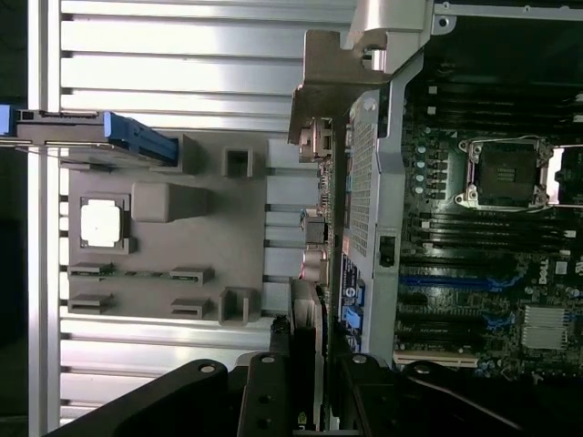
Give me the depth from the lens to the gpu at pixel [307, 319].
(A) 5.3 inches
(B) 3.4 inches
A
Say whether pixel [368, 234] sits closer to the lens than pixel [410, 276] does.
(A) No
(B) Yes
B
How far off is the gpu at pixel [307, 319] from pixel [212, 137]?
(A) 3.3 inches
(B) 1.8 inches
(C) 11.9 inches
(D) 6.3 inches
C
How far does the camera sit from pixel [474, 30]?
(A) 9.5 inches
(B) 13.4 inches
A
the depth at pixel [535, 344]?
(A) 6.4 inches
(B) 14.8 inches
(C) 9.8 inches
B
